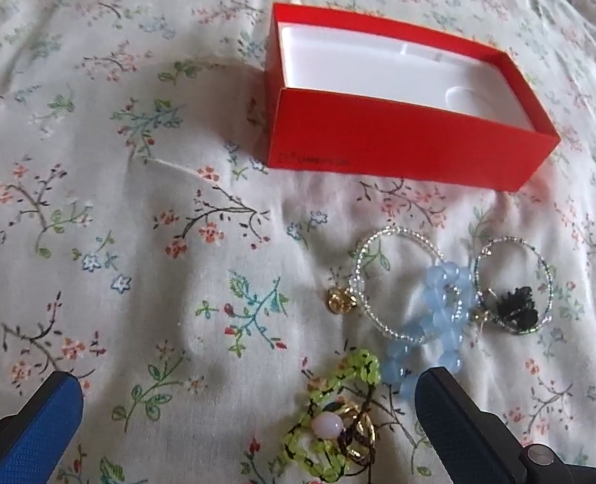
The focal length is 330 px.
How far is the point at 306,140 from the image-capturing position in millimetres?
199

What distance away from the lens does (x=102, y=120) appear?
0.21m

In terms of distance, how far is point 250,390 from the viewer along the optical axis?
157 mm

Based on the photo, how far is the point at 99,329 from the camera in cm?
15.8

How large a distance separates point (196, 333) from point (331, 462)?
82 millimetres

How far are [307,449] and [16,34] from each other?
1.371 feet

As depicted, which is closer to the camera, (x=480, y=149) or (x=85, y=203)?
(x=85, y=203)

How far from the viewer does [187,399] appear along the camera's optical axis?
149 mm

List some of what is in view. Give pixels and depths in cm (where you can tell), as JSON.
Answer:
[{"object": "black charm", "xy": [514, 307], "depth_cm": 20.0}, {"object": "gold charm", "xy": [339, 301], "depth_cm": 18.9}, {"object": "green beaded bracelet", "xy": [331, 418]}, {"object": "blue bead bracelet", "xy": [432, 320]}, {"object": "flowered bedspread", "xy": [48, 192], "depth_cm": 18.3}, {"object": "clear bead bracelet", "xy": [388, 288]}]

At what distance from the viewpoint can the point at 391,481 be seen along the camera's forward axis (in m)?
0.15

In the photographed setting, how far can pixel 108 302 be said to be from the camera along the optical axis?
16.4 centimetres

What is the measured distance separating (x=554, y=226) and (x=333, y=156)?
0.554ft

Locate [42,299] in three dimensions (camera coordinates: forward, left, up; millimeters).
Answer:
(157, 121, -27)

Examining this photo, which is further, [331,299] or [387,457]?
[331,299]

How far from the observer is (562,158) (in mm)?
272

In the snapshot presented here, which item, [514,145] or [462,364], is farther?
[514,145]

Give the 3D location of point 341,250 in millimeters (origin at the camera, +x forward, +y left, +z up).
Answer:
(200, -22, -4)
